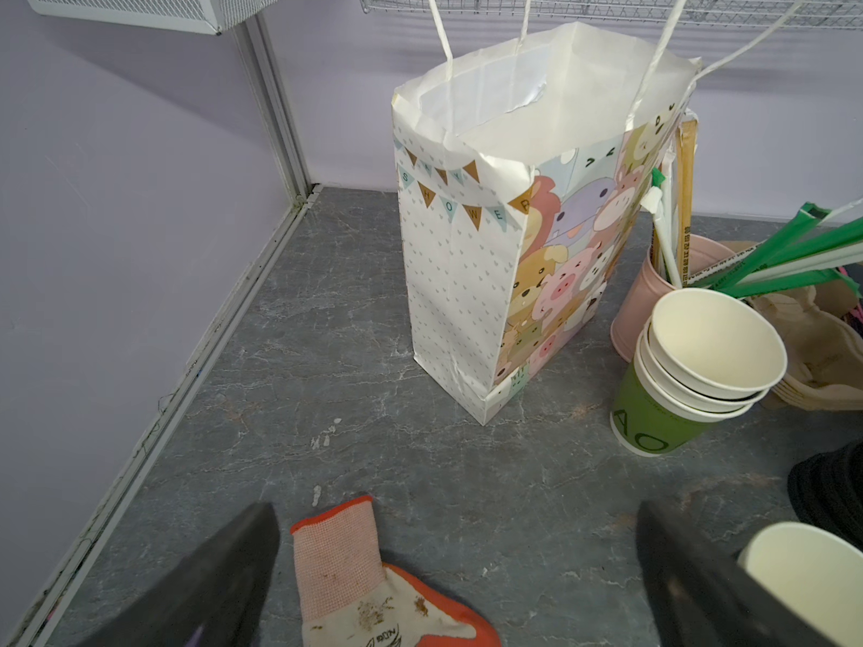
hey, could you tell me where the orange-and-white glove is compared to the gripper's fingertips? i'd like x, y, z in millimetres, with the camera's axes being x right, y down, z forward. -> -58, 148, 174
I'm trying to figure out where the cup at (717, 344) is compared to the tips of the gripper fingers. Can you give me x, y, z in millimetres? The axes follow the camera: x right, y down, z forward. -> 215, -31, 193
